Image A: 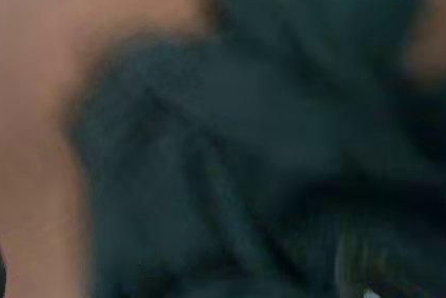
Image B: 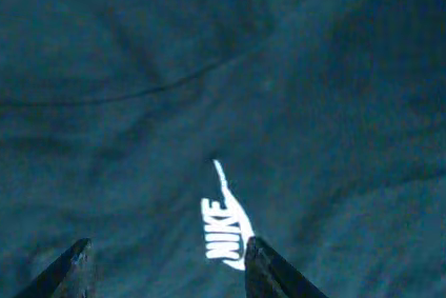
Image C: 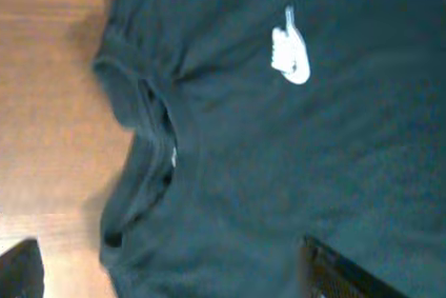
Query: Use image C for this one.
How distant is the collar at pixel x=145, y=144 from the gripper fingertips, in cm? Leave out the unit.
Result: 16.3
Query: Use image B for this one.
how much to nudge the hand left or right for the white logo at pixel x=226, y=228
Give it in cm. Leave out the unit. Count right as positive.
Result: 2.4
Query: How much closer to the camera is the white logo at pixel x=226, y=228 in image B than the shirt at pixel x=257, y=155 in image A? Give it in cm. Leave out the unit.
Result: 7.9
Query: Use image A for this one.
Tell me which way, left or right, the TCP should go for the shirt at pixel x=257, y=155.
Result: right
